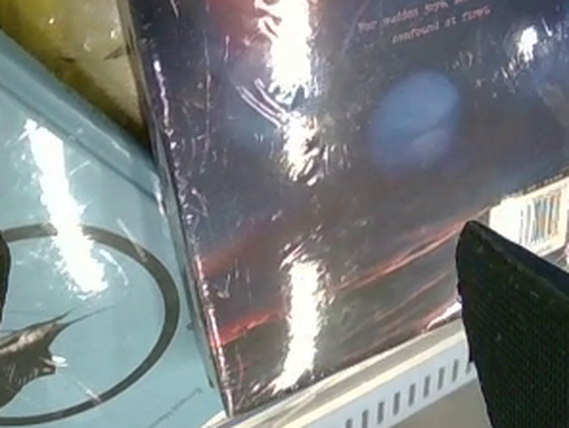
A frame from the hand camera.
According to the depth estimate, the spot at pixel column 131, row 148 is 21.6 cm from the camera.
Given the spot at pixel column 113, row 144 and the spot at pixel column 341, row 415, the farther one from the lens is the spot at pixel column 341, row 415.
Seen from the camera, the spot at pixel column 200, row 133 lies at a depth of 19.4 cm.
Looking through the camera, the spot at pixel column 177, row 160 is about 19.5 cm away.
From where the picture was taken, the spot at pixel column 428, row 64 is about 21.4 cm away.
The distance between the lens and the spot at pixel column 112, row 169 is 21.4 cm.
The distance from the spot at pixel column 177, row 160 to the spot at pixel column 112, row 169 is 2.9 cm.
